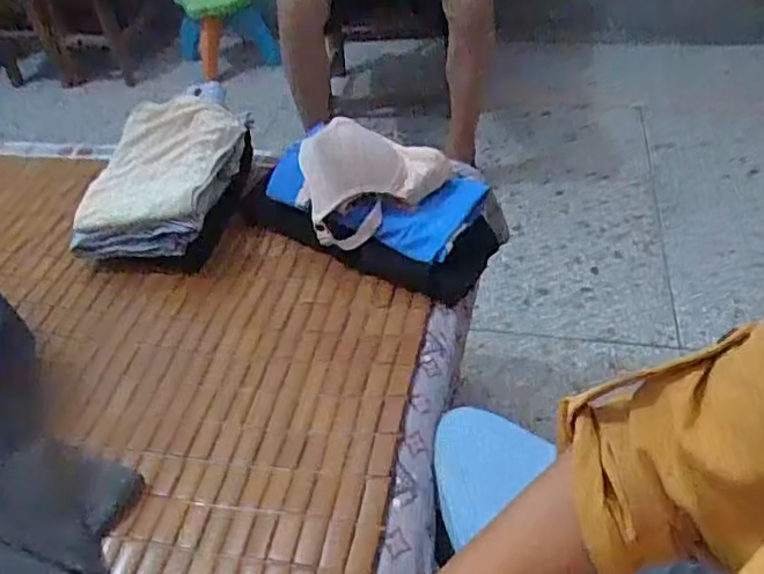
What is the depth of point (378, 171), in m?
0.72
